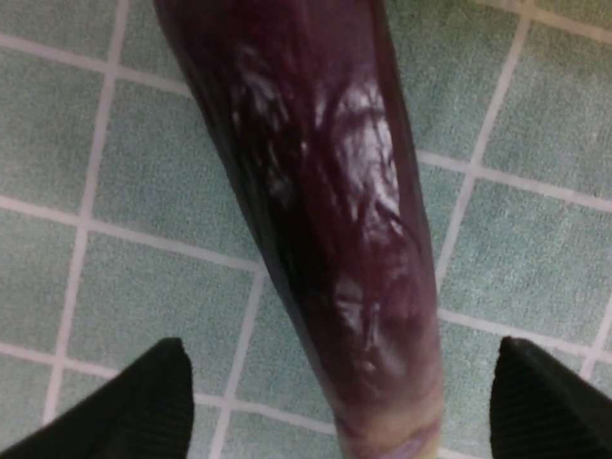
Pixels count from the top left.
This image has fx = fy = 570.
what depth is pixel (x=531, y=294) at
156mm
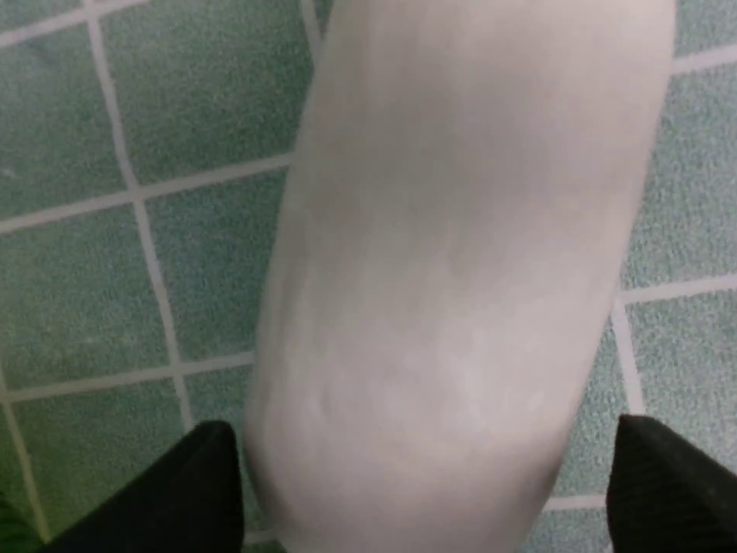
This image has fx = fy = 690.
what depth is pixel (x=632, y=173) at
88mm
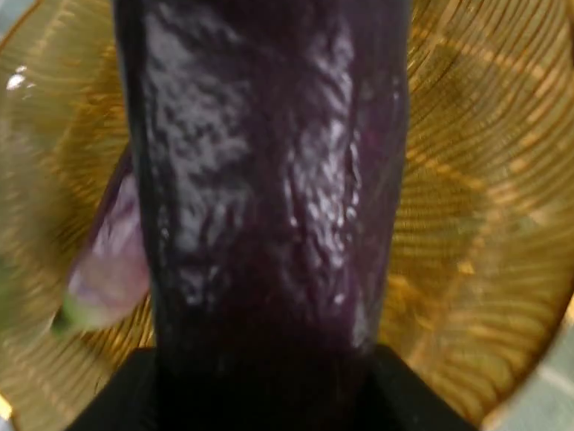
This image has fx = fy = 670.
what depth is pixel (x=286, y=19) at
81mm
